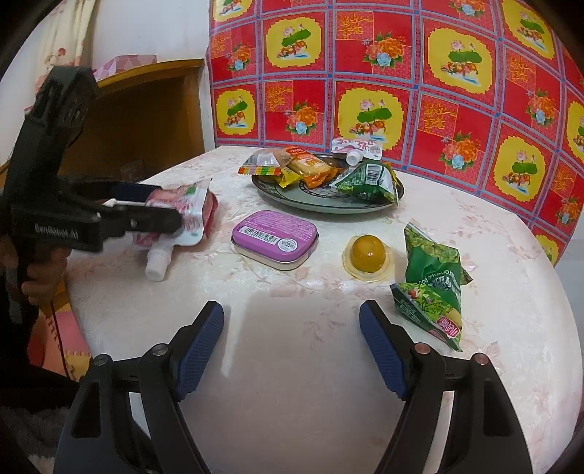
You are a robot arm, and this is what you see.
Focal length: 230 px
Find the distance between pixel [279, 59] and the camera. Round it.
Estimated at 32 cm.

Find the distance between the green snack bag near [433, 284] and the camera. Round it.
Estimated at 10 cm.

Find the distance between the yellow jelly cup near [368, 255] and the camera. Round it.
Estimated at 14 cm.

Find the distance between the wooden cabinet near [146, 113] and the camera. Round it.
Estimated at 49 cm.

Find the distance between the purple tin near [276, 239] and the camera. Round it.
Estimated at 15 cm.

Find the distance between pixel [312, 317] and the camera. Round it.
Estimated at 12 cm.

